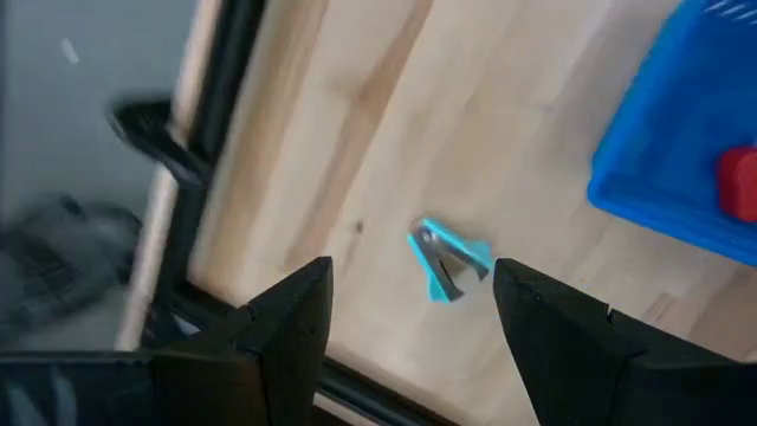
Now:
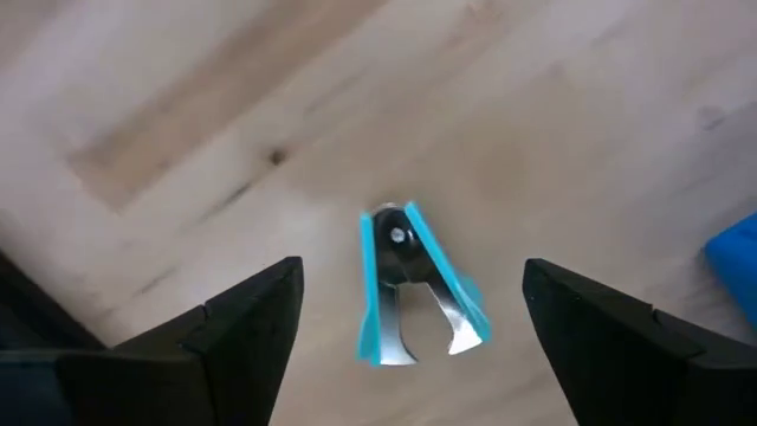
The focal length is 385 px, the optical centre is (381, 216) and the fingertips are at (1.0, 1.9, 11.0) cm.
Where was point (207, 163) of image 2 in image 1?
[332, 245]
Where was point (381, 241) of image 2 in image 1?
[420, 243]
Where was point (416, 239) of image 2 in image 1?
[437, 236]
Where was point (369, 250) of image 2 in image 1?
[416, 248]
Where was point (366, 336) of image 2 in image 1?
[432, 290]
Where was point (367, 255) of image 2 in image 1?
[416, 250]
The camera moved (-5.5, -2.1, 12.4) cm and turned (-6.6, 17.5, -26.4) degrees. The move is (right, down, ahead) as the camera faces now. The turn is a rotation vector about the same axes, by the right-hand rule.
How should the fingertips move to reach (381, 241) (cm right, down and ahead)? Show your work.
In image 1: (420, 243)
Lens distortion: small
With the camera's turn undone = (420, 243) rotated by (6.6, -17.5, 26.4) degrees = (299, 188)
Parallax in x = 299 - 381 = -82 px
Pixels from centre = 299 - 381 = -82 px
Depth = (focal length * move right - pixels from centre * move ahead) / parallax = (385 * (-5.5) - (-82) * 12.4) / (-82) = (-2117.5 - (-1016.8)) / (-82) = -1100.7 / (-82) = 13.4 cm
Right of the camera = (x - centre x) * depth / focal length = (381 - 381) * 13.4 / 385 = 0.0 cm
Down from the camera = (y - centre y) * depth / focal length = (241 - 216) * 13.4 / 385 = 0.9 cm
Offset = (right, down, depth) - fingertips = (0.0, 0.9, 13.4) - (1.0, 1.9, 11.0) = (-1.0, -1.0, 2.4) cm
Between the fingers? no
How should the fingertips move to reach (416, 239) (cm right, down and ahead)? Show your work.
In image 1: (437, 236)
Lens distortion: small
With the camera's turn undone = (437, 236) rotated by (6.6, -17.5, 26.4) degrees = (318, 189)
Parallax in x = 318 - 416 = -98 px
Pixels from centre = 318 - 381 = -63 px
Depth = (focal length * move right - pixels from centre * move ahead) / parallax = (385 * (-5.5) - (-63) * 12.4) / (-98) = (-2117.5 - (-781.2)) / (-98) = -1336.3 / (-98) = 13.6 cm
Right of the camera = (x - centre x) * depth / focal length = (416 - 381) * 13.6 / 385 = 1.2 cm
Down from the camera = (y - centre y) * depth / focal length = (239 - 216) * 13.6 / 385 = 0.8 cm
Offset = (right, down, depth) - fingertips = (1.2, 0.8, 13.6) - (1.0, 1.9, 11.0) = (0.2, -1.1, 2.6) cm
Between the fingers? no
